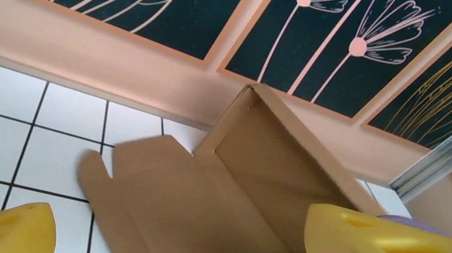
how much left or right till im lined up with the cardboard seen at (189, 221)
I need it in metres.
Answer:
right 0.017m
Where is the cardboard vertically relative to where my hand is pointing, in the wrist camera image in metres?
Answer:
down 0.299m
